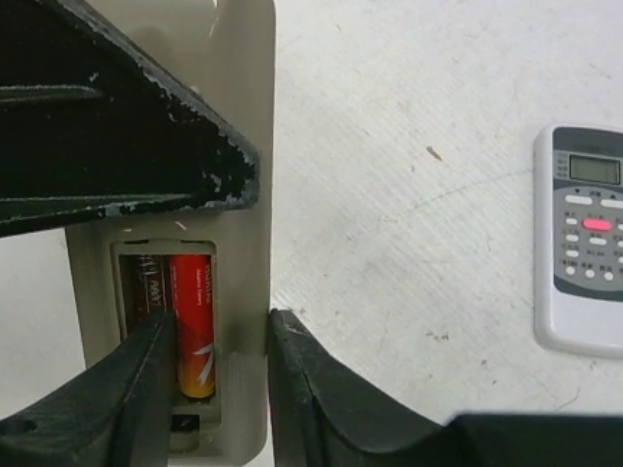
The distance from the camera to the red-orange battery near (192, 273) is 13 cm.
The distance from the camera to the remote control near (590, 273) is 30 cm.
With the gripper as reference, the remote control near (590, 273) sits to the right.
